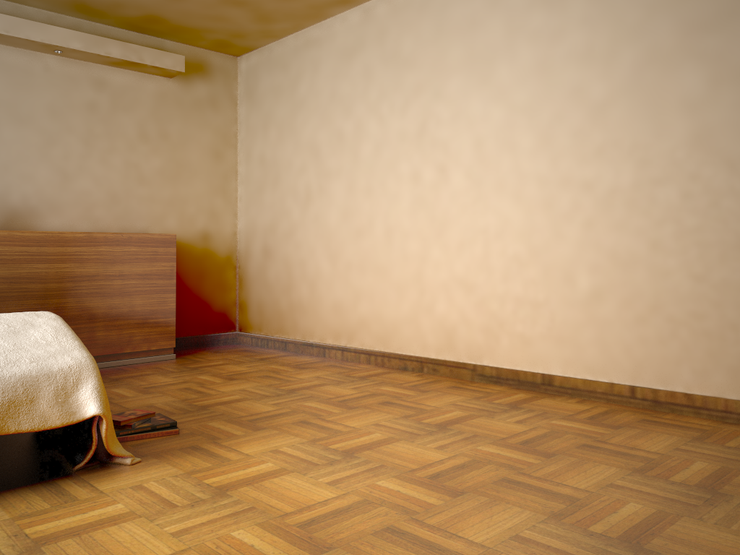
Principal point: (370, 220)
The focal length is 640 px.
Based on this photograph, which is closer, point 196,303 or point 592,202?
point 592,202

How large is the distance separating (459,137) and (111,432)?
2.45m

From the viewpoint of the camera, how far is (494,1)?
11.9ft

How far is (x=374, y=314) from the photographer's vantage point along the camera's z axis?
4.25 meters

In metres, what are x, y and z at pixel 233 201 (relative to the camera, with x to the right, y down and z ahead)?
(-1.17, -0.16, 5.47)

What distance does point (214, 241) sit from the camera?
5330 mm

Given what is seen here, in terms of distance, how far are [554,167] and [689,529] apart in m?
2.00

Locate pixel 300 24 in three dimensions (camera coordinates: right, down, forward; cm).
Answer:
(-52, -147, 481)

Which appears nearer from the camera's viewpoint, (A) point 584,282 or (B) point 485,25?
(A) point 584,282

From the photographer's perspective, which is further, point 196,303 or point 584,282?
point 196,303

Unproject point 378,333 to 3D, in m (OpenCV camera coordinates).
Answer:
(0.05, 0.75, 4.21)

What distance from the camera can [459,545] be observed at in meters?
1.56

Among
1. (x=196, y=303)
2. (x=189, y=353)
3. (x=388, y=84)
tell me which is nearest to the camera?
(x=388, y=84)

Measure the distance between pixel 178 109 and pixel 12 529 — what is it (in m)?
3.93

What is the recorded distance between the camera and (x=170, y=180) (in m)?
5.08

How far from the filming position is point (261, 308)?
5.20m

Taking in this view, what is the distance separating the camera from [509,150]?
3.53 meters

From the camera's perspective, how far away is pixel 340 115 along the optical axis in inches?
180

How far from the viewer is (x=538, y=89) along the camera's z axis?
3409mm

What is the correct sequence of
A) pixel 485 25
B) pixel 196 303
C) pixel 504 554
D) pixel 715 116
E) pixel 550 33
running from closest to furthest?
1. pixel 504 554
2. pixel 715 116
3. pixel 550 33
4. pixel 485 25
5. pixel 196 303

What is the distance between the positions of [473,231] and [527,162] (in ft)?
1.67

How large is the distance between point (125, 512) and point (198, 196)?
3.68 meters

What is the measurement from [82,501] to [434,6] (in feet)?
10.6
